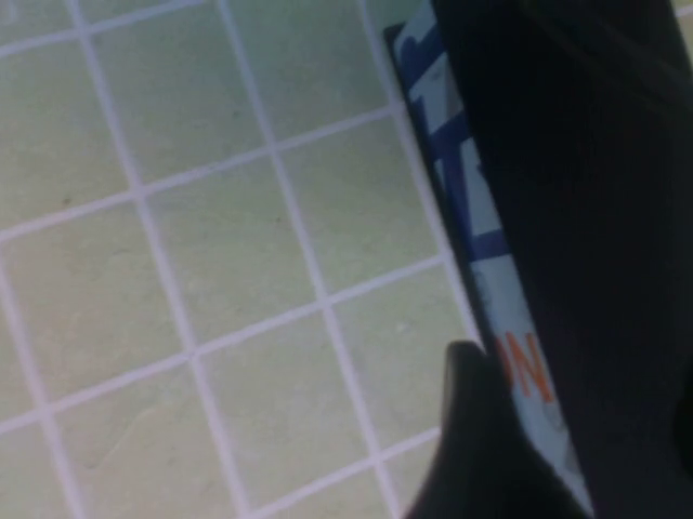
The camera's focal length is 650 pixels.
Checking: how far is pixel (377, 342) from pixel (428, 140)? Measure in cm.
About 6.3 centimetres apart.
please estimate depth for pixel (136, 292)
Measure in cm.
It's 18.1 centimetres away.
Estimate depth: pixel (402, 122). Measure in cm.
19.9 centimetres.
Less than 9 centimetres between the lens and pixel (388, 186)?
no
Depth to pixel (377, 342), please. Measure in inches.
Depth: 7.6 inches.
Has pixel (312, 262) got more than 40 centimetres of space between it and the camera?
no
